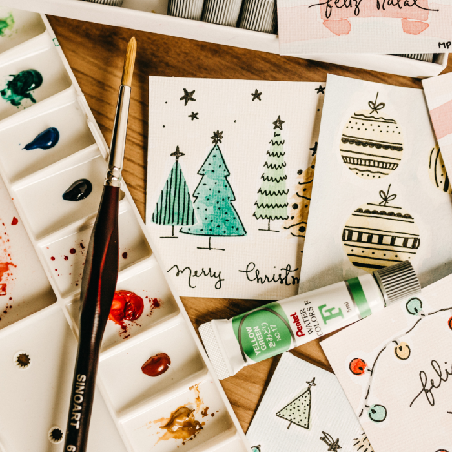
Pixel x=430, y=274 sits 15.6 cm from the camera.
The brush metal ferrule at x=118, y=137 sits 14.4 cm from the camera.
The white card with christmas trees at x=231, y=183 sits 15.6 cm from the camera.
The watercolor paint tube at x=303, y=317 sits 14.8 cm from the camera.
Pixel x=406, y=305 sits 15.5 cm from the camera.
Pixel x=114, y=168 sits 14.2 cm from the camera.
